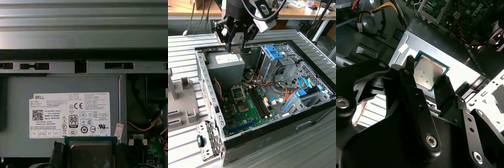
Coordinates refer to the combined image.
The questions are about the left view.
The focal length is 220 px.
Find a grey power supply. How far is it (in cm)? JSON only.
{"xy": [64, 98], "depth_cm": 21.1}
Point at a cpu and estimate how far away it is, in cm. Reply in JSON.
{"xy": [91, 164], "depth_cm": 15.1}
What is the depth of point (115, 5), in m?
0.382
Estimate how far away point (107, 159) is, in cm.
15.1
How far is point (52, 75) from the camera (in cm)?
21.2
